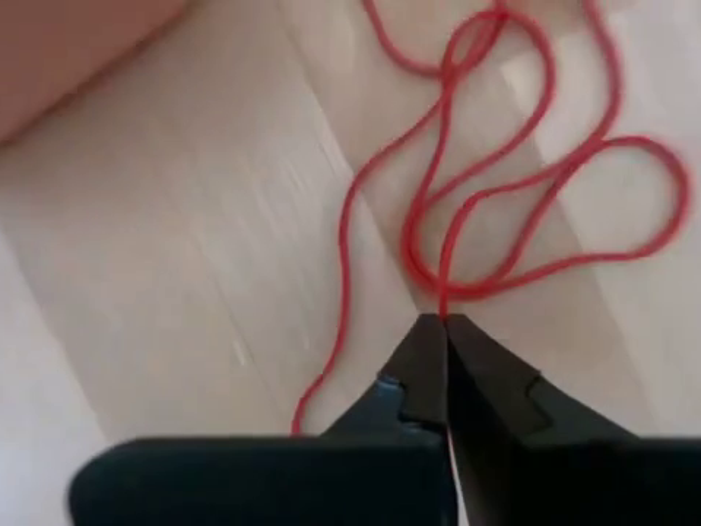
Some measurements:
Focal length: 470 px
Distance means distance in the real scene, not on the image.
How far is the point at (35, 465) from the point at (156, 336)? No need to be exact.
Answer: 2 inches.
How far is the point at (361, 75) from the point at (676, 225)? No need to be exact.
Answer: 4 inches.
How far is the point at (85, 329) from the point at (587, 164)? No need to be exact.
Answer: 6 inches.
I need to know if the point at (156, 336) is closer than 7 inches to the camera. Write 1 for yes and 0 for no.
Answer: 1
